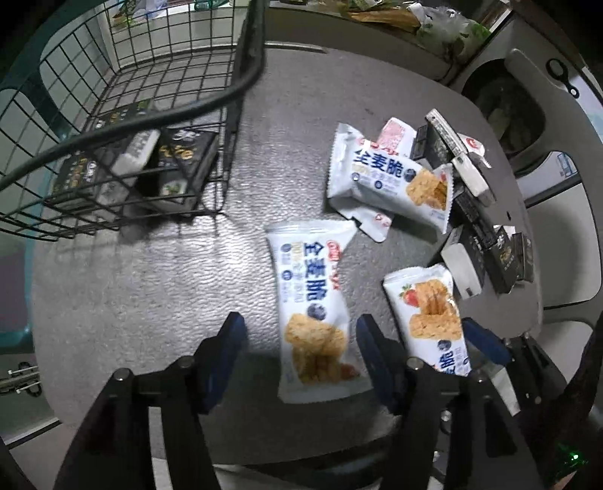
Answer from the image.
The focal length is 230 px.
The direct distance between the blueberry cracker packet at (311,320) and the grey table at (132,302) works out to 11.9 centimetres.
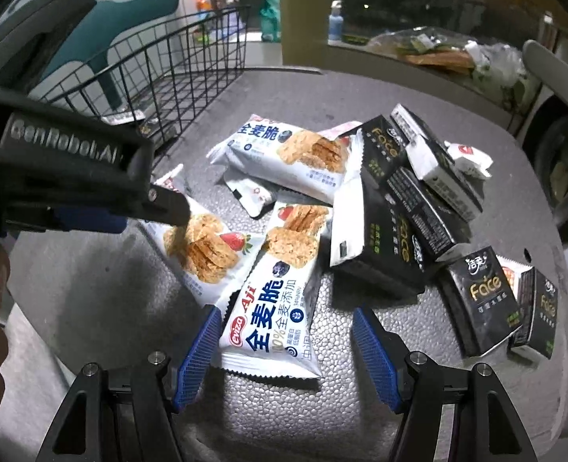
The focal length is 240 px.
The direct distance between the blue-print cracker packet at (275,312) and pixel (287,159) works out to 8.8 centimetres.
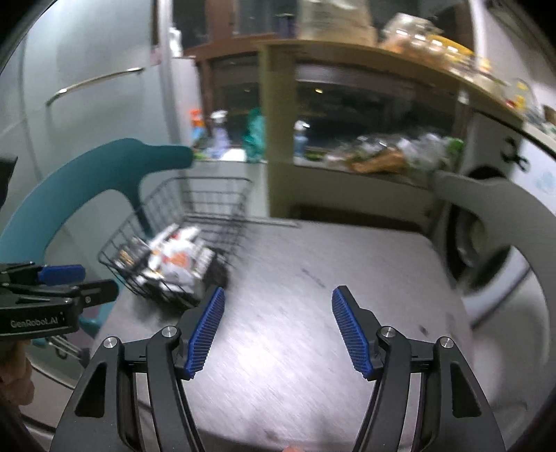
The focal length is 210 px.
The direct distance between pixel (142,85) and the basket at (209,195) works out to 68.9 centimetres.
